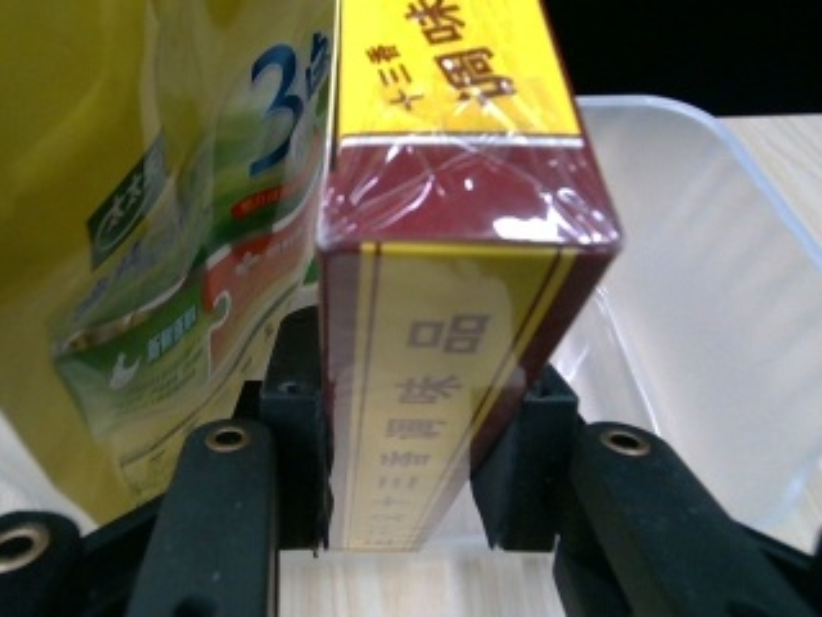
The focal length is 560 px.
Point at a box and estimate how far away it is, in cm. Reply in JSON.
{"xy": [453, 242], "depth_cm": 4.7}
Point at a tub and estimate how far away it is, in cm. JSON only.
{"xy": [733, 320], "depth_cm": 19.0}
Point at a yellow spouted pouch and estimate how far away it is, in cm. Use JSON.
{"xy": [104, 165], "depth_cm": 6.1}
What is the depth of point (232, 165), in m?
0.10
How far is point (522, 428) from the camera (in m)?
0.07
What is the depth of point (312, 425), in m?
0.08
